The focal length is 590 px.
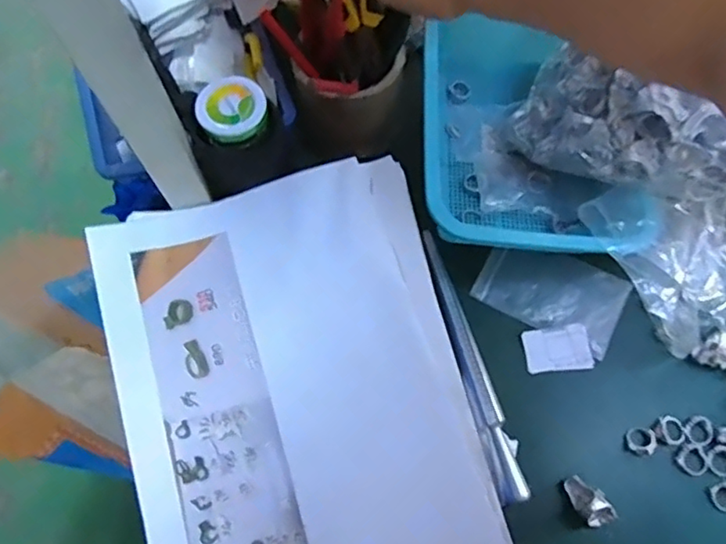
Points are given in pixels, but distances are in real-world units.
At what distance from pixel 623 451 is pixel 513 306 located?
145 millimetres

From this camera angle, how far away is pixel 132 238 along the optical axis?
42.9cm

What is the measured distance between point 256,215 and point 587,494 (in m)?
0.33

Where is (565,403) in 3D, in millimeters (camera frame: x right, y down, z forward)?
(169, 110, 494)

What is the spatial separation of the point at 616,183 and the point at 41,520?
1.24 m

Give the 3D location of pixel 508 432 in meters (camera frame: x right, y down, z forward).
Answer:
(0.119, 0.132, 0.485)

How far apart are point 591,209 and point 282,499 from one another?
0.32m

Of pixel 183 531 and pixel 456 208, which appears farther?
pixel 456 208

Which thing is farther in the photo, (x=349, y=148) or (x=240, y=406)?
(x=349, y=148)

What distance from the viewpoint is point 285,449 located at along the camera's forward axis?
0.39m

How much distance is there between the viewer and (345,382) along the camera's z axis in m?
0.40

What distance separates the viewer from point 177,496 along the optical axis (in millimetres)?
378

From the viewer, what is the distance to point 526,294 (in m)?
0.53

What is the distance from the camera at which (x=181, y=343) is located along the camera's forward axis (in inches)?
16.25

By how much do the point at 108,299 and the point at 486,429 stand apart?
303mm

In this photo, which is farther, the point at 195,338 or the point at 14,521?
the point at 14,521

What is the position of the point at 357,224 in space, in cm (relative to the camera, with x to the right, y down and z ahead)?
(-0.4, -3.4, 42.8)

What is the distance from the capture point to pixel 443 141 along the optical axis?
22.05 inches

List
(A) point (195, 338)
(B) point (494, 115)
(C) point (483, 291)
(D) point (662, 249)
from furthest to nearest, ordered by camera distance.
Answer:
(B) point (494, 115), (C) point (483, 291), (D) point (662, 249), (A) point (195, 338)

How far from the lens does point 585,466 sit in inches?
18.68

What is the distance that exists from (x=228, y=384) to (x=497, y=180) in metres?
0.31

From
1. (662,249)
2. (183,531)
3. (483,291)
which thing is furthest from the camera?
(483,291)

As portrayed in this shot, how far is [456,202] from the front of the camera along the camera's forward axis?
0.54 meters
